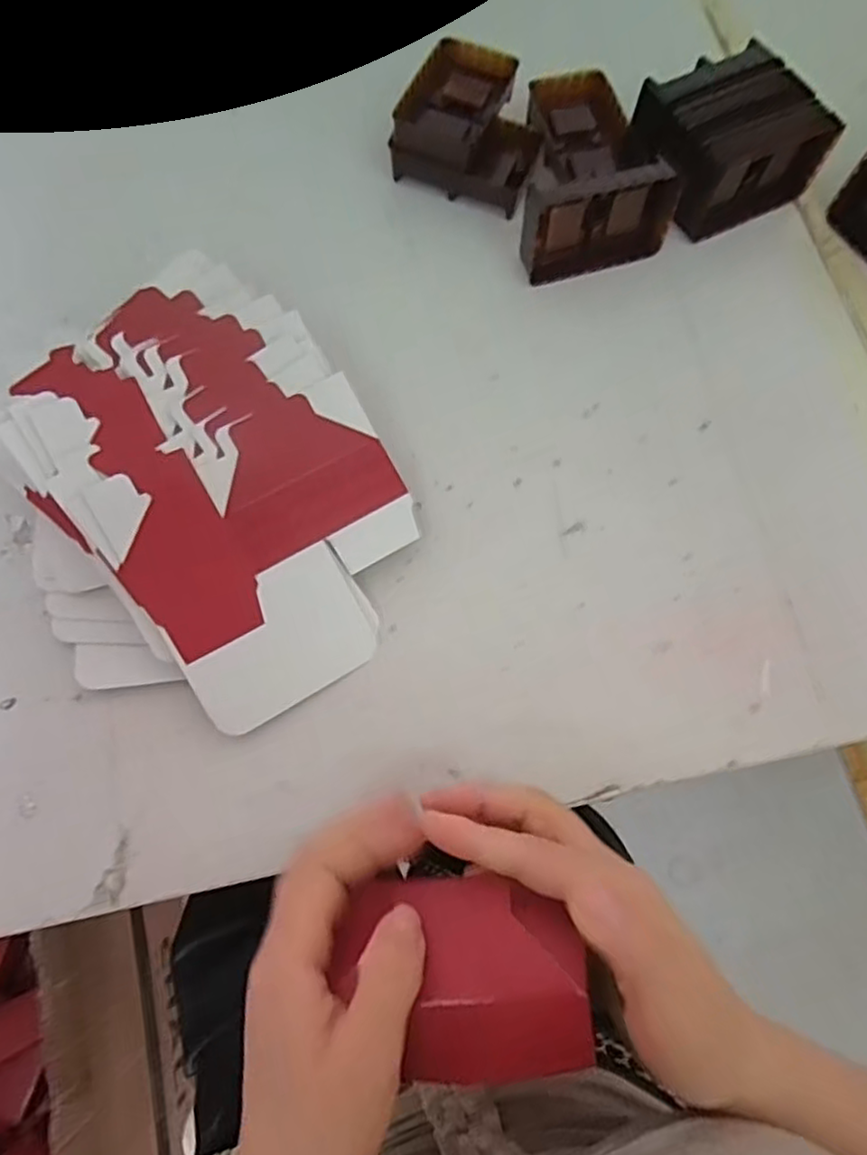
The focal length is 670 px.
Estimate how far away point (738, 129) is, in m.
0.419
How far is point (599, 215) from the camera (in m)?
0.415
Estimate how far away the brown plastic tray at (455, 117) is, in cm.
46.2
